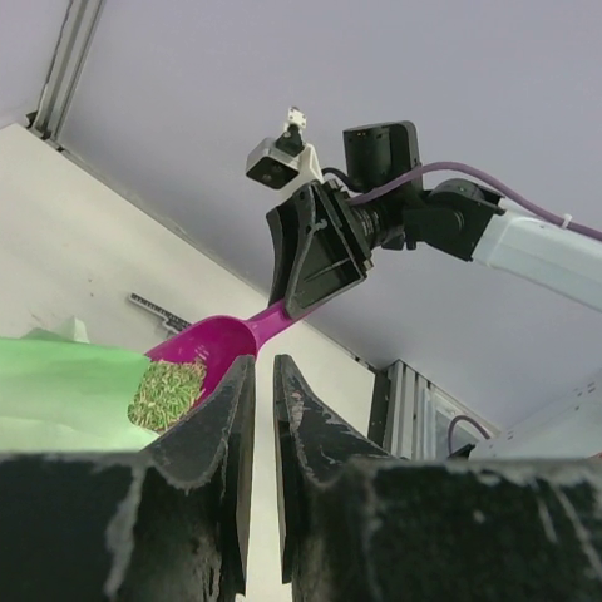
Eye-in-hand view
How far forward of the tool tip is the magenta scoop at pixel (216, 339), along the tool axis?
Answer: 0.142 m
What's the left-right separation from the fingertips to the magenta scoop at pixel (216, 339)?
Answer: 0.038 m left
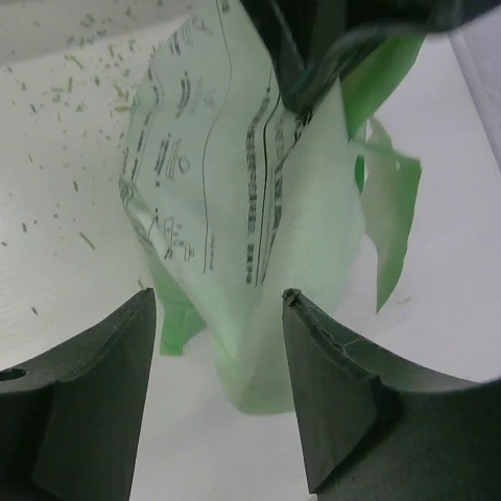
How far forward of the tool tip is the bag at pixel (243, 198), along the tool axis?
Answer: 0.072 m
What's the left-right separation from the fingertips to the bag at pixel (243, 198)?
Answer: 0.012 m right
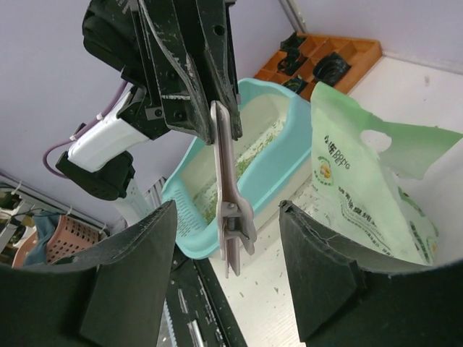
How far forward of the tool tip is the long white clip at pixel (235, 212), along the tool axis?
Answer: 0.013 m
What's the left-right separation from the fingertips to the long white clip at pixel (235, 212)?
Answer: 0.004 m right
